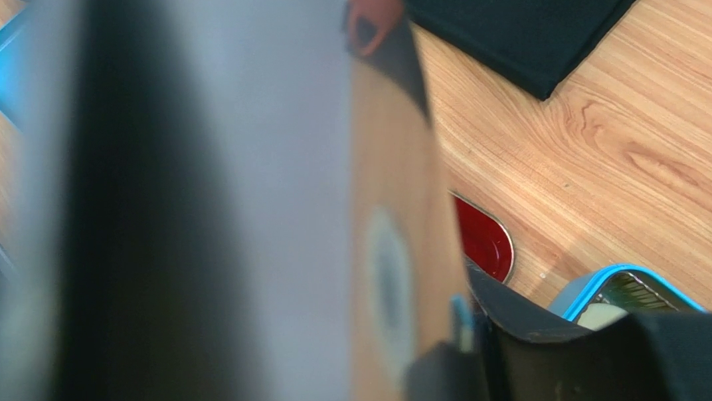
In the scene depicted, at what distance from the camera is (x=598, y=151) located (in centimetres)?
29.0

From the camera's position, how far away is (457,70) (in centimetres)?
32.6

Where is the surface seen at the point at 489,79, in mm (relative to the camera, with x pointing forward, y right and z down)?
(320, 102, -92)

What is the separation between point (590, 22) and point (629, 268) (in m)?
0.193

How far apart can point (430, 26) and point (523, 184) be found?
0.144 meters

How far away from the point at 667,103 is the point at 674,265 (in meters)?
0.115

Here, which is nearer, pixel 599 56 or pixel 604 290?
pixel 604 290

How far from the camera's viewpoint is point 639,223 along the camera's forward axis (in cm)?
27.1

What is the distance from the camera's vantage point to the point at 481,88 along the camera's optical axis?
318 millimetres

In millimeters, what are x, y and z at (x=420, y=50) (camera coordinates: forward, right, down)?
(336, 51, -118)

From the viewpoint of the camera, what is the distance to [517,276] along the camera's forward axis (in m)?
0.277

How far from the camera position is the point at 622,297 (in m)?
0.237

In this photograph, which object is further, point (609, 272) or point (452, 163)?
point (452, 163)

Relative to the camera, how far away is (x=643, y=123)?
28.9 centimetres

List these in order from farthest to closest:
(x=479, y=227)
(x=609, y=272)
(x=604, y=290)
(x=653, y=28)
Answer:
(x=653, y=28) → (x=479, y=227) → (x=604, y=290) → (x=609, y=272)

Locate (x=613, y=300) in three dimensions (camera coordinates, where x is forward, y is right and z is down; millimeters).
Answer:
(242, 151, 58)

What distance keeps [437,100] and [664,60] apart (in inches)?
6.60

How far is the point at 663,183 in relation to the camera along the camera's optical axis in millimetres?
276

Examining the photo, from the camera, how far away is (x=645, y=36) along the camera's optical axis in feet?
1.007

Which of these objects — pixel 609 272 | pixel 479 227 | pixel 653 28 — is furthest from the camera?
pixel 653 28

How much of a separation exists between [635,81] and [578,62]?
0.141 ft

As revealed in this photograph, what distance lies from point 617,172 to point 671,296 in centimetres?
10.3

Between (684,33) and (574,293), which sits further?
(684,33)
